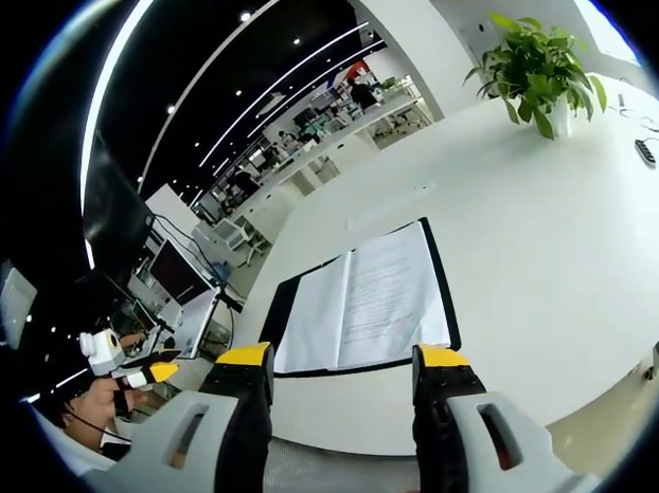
Input: Please report the distance between the lens and the spot at (x=359, y=128). I need it in metres.
Output: 2.218
Input: Please report the distance between the lens and the folder at pixel (x=361, y=299). I need it in metres.
Output: 0.413
Input: Please report the distance between the lens and the spot at (x=247, y=376). I need it in metres.
Output: 0.074
Input: Please report the distance between the lens and the spot at (x=340, y=316). I need it in metres.
Output: 0.417
Input: Please report the distance between the lens and the spot at (x=387, y=418). I need it in metres.
Output: 0.226
